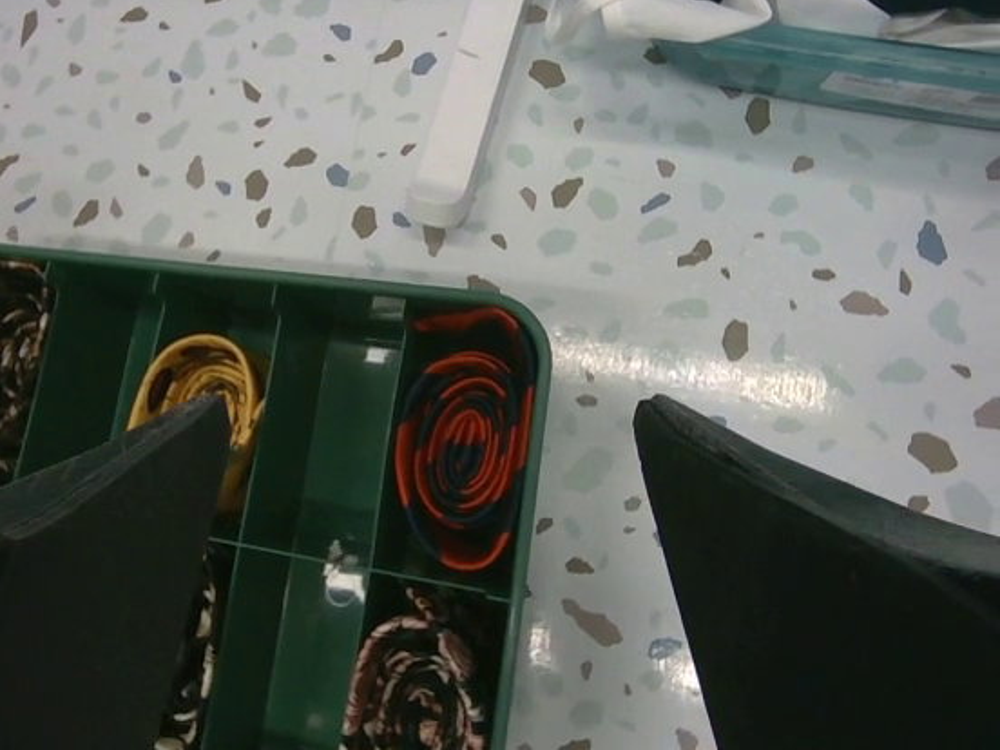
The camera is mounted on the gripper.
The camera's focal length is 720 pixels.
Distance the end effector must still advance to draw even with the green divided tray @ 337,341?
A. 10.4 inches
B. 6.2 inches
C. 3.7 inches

B

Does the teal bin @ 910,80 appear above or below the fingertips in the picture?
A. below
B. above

B

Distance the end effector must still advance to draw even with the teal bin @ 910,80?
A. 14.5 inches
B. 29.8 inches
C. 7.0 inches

C

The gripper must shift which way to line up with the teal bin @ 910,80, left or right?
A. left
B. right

B

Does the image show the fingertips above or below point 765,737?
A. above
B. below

A

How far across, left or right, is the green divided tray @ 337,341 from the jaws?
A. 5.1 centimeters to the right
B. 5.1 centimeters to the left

B

